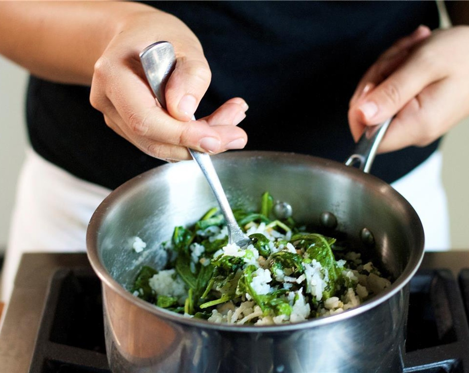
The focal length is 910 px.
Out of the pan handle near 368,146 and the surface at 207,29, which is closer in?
the pan handle near 368,146
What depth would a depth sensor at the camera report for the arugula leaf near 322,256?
approx. 21.1 inches
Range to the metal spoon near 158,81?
approx. 20.4 inches
